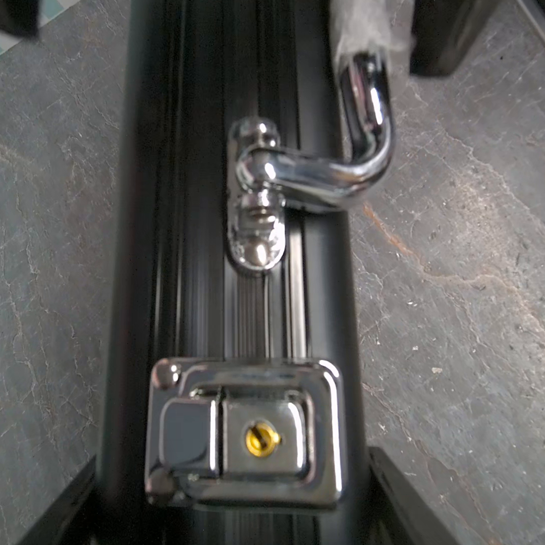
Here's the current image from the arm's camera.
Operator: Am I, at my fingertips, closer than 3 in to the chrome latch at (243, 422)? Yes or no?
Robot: yes
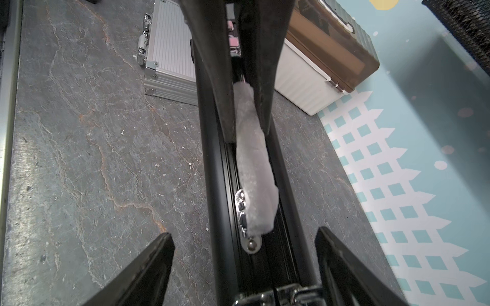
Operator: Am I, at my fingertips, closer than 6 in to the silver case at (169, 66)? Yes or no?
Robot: no
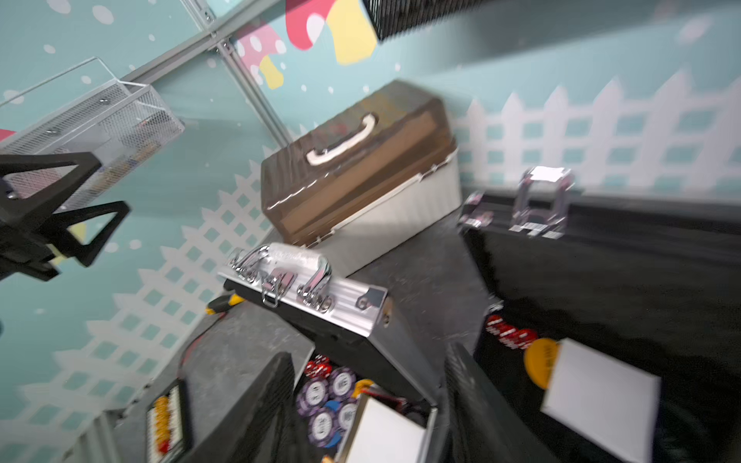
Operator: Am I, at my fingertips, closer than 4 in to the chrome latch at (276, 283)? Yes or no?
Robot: no
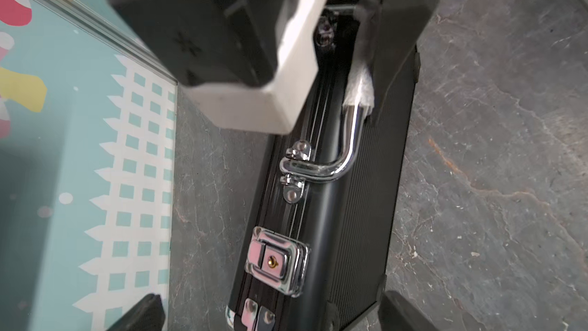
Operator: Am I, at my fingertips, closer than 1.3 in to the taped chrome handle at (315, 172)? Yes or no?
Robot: no
